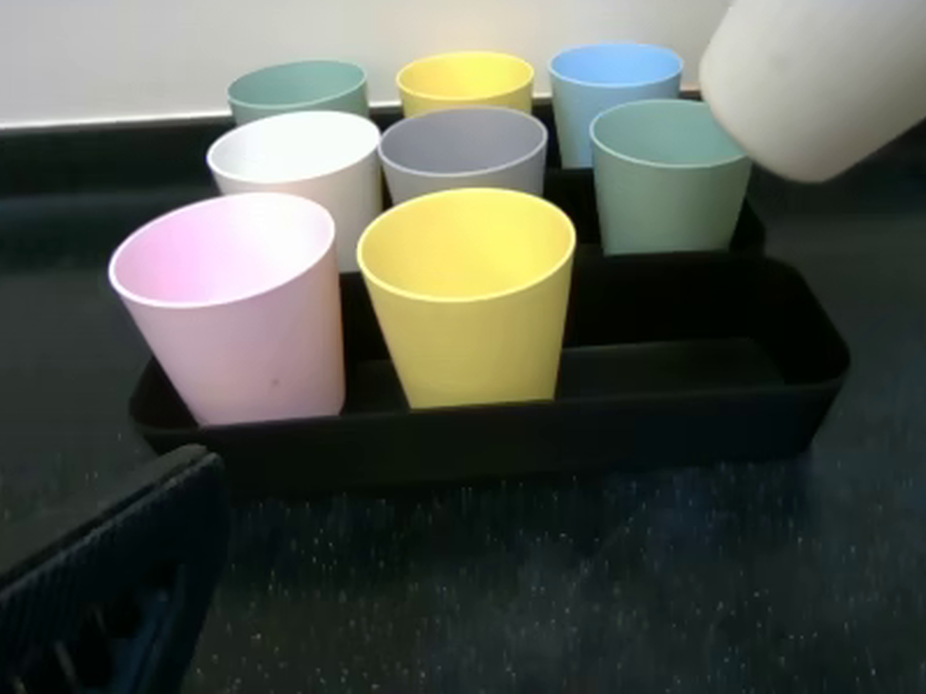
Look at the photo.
Versus the yellow cup @ (465, 251), is the tray @ (704, 356) further right or further left in the image? right
Taking the tray @ (704, 356) as the fixed target, in which direction, right or left, must the white cup @ (300, 152) travel within the frame? right
Moving the pale pink cup @ (223, 275) toward the tray @ (704, 356): is that a move to the left or to the right in this view? right
Ignoring horizontal offset, is the yellow cup @ (465, 251) down or up from the tray @ (704, 356) in the frame? up
From what you can see, is the yellow cup @ (465, 251) too wide to fit between fingers opened to 2.9 cm? Yes.
is the pale pink cup @ (223, 275) down or up from the white cup @ (300, 152) in the photo? one word answer down
